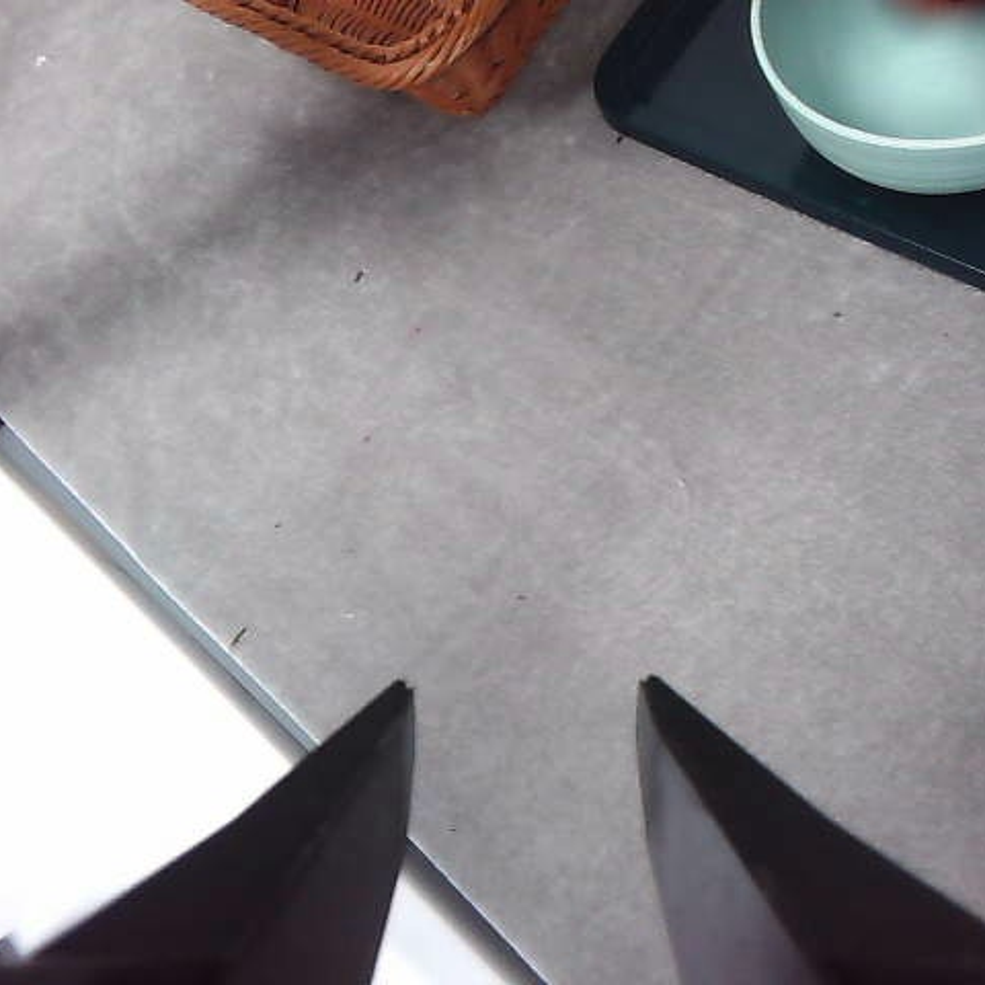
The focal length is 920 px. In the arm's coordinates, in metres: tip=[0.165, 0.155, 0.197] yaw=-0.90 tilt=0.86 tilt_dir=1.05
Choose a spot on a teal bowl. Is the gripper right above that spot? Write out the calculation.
Teal bowl: at (963, 97)
Going straight down, the gripper lands at: (761, 813)
Gap right in the picture ~ 0.093 m
Gap up in the picture ~ 0.226 m
Picture right, in the arm's axes = (cos(yaw), sin(yaw)) = (cos(-0.90), sin(-0.90)) = (0.622, -0.783)
Picture up, in the arm's axes = (-sin(yaw), cos(yaw)) = (0.783, 0.622)
Move = gap right * picture right + gap up * picture up = 0.093 * (0.622, -0.783) + 0.226 * (0.783, 0.622) = (0.235, 0.068) m
New position = tip + move = (0.165, 0.155) + (0.235, 0.068) = (0.400, 0.223) m
Length of the move = sqrt(0.235**2 + 0.068**2) = 0.245 m
Lined up (within 0.02 m)? 0.245 >= 0.02, so no
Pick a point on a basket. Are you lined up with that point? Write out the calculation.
Basket: at (452, 52)
Going straight down, the gripper lands at: (761, 813)
Gap right in the picture ~ -0.070 m
Gap up in the picture ~ 0.254 m
Picture right, in the arm's axes = (cos(yaw), sin(yaw)) = (cos(-0.90), sin(-0.90)) = (0.622, -0.783)
Picture up, in the arm's axes = (-sin(yaw), cos(yaw)) = (0.783, 0.622)
Move = gap right * picture right + gap up * picture up = -0.070 * (0.622, -0.783) + 0.254 * (0.783, 0.622) = (0.155, 0.213) m
New position = tip + move = (0.165, 0.155) + (0.155, 0.213) = (0.320, 0.368) m
Length of the move = sqrt(0.155**2 + 0.213**2) = 0.263 m
Lined up (within 0.02 m)? 0.263 >= 0.02, so no
